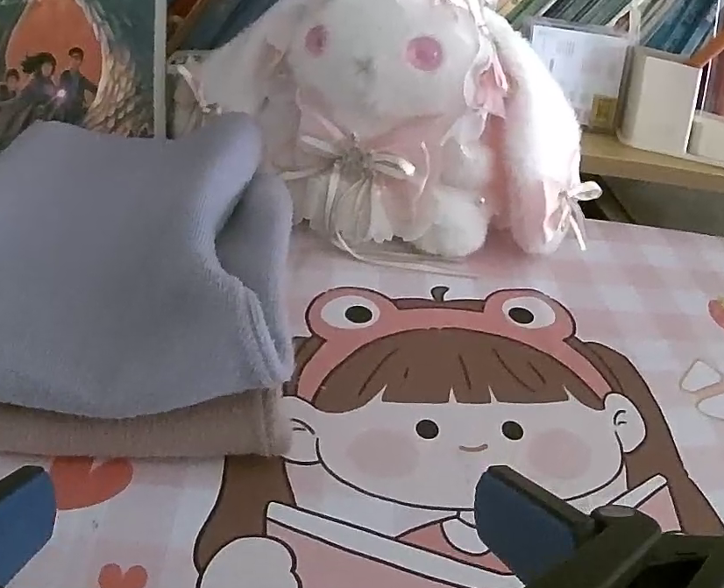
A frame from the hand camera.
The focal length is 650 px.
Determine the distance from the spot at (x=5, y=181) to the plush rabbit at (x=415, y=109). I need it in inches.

The plush rabbit at (x=415, y=109) lies at a distance from the spot at (x=5, y=181) of about 8.9 in.

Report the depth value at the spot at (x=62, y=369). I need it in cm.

The spot at (x=62, y=369) sits 21.4 cm from the camera.

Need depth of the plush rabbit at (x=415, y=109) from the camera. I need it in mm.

The depth of the plush rabbit at (x=415, y=109) is 345 mm.

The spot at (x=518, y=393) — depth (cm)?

Measured from the camera, the spot at (x=518, y=393) is 29.4 cm away.

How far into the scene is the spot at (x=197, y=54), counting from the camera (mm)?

Looking through the camera, the spot at (x=197, y=54) is about 458 mm away.

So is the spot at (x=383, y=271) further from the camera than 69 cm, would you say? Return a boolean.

False

